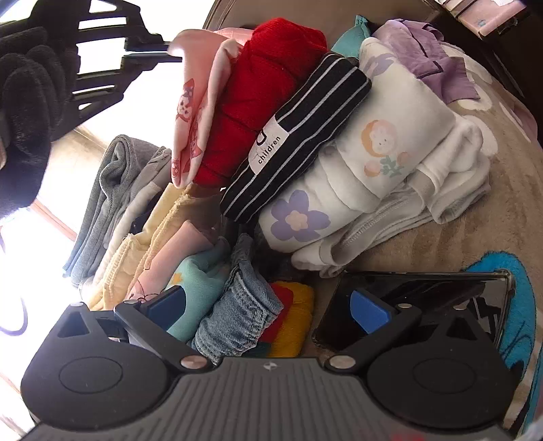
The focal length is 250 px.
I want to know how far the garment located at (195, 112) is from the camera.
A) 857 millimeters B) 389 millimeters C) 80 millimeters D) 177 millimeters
D
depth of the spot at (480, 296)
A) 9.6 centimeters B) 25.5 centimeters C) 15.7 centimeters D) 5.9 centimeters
A
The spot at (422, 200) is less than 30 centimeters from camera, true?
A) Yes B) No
A
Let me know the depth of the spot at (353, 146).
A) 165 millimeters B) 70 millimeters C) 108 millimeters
A
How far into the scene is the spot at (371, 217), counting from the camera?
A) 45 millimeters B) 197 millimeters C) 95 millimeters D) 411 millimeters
B
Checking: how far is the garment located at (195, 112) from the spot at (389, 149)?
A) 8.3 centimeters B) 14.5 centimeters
B
